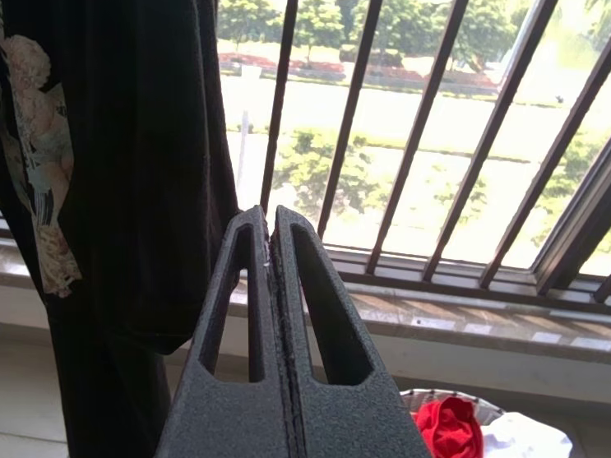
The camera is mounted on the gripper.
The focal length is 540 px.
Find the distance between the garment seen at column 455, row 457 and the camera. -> approx. 0.854m
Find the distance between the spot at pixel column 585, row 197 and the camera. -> approx. 1.170m
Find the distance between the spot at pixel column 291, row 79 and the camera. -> approx. 0.963m
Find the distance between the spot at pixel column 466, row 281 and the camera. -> approx. 1.267m
